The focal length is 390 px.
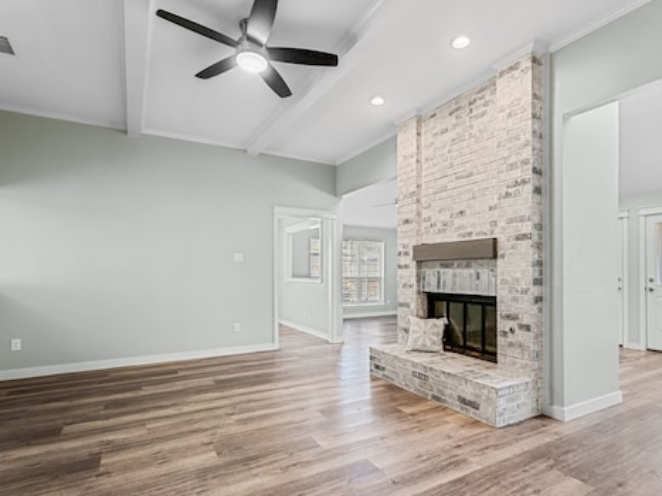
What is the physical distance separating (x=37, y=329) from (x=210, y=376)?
196cm

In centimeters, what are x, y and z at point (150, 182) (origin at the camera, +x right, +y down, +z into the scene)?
(-224, -81, 501)

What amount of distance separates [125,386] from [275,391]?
5.07 ft

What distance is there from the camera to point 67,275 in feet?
14.8

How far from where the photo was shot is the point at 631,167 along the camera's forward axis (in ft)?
15.8

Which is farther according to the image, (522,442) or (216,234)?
(216,234)

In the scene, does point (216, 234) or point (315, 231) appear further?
point (315, 231)

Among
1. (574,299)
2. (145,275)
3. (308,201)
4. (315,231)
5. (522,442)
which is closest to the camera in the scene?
(522,442)

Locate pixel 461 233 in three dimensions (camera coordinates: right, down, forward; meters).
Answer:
(1.24, -0.14, 3.64)

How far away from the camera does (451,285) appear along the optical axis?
3.84 m

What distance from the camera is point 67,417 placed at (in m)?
3.11

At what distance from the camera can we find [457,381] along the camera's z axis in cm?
306

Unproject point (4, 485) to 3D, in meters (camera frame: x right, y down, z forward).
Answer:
(-1.76, 1.29, 2.13)

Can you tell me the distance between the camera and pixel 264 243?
18.4 ft

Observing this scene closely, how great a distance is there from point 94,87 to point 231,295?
279 cm

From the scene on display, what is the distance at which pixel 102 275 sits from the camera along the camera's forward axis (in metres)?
4.69

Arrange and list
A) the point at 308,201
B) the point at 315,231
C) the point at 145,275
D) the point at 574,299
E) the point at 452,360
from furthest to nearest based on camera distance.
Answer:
the point at 315,231 → the point at 308,201 → the point at 145,275 → the point at 452,360 → the point at 574,299

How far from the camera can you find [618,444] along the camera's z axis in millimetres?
2438

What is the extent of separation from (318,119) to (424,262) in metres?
2.03

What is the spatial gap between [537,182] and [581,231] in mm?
542

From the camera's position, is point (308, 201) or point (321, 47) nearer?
point (321, 47)

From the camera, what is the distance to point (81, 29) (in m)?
2.99

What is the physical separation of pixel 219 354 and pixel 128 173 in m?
2.55
